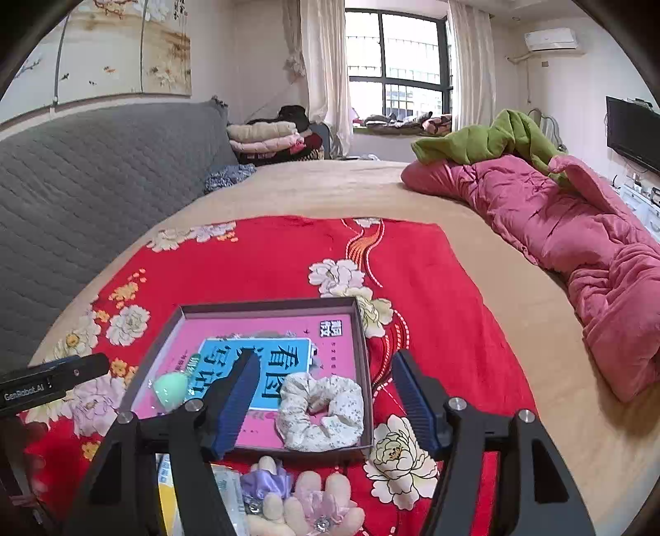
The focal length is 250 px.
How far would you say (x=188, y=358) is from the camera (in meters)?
0.33

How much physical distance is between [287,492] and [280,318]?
10.39 inches

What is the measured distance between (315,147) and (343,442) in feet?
7.24

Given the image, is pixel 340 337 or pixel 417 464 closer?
pixel 417 464

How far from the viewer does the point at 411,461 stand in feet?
0.61

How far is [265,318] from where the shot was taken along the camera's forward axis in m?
0.39

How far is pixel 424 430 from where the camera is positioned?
0.234ft

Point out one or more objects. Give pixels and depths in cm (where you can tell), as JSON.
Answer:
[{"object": "pink quilt", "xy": [578, 231]}, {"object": "white floral scrunchie", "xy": [320, 410], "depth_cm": 25.3}, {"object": "grey headboard", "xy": [103, 173]}]

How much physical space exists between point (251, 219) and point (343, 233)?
0.27 meters

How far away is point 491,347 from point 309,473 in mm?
286

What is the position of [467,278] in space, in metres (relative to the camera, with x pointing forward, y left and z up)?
(0.445, -0.275, 0.020)

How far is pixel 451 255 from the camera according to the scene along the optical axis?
1.672 ft

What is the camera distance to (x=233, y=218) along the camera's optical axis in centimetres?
76.8

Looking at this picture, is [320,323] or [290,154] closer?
[320,323]

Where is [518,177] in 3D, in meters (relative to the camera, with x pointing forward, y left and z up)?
(0.608, -0.639, 0.374)

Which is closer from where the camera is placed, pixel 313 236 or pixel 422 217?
pixel 313 236

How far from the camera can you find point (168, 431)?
0.197ft

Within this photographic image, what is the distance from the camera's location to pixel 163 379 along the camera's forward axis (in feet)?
0.81
